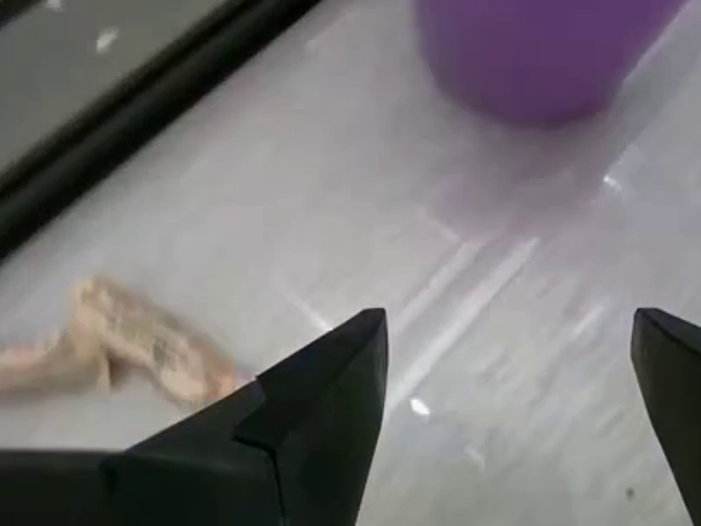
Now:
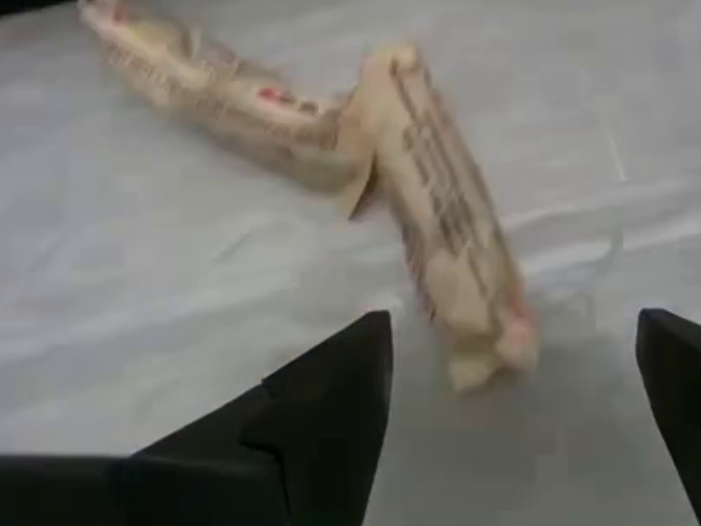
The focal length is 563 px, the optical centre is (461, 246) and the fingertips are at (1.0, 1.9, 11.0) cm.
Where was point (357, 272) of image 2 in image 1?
[133, 414]
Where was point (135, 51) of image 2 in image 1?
out of view
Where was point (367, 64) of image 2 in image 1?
[72, 301]
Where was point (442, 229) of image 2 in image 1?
[156, 359]
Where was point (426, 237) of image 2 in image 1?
[150, 368]
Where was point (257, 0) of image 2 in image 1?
out of view
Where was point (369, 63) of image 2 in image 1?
[72, 299]
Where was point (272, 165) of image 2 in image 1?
[46, 390]
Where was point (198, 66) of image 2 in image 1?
out of view
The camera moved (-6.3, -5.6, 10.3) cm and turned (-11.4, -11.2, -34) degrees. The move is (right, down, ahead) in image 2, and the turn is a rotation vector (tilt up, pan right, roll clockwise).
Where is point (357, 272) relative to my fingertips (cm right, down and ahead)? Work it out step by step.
Same point in image 1: (133, 414)
Lens distortion: small
With the camera's turn undone = (133, 414) rotated by (11.4, 11.2, 34) degrees = (261, 134)
Disparity in y = 134 - 272 = -138 px
Pixels from centre = 134 - 246 = -112 px
Depth = (focal length · move down - pixels from centre · move ahead) / disparity = (563 · (-5.6) - (-112) · 10.3) / (-138) = (-3152.8 - (-1153.6)) / (-138) = -1999.2 / (-138) = 14.5 cm
Right of the camera = (x - centre x) · depth / focal length = (357 - 461) · 14.5 / 563 = -2.7 cm
Down from the camera = (y - centre y) · depth / focal length = (272 - 246) · 14.5 / 563 = 0.7 cm
From the fingertips = (right, down, depth) - fingertips = (-2.7, 0.7, 14.5) - (1.0, 1.9, 11.0) = (-3.7, -1.2, 3.5) cm
Between the fingers? no
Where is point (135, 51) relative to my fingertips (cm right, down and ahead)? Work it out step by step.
Same point in image 1: out of view, so can't triangulate
Depth by eye ≈ 12.8 cm
Right of the camera = (x - centre x) · depth / focal length = (135 - 461) · 12.8 / 563 = -7.4 cm
Down from the camera = (y - centre y) · depth / focal length = (51 - 246) · 12.8 / 563 = -4.4 cm
From the fingertips = (right, down, depth) - fingertips = (-7.4, -4.4, 12.8) - (1.0, 1.9, 11.0) = (-8.4, -6.3, 1.8) cm
Between the fingers? no
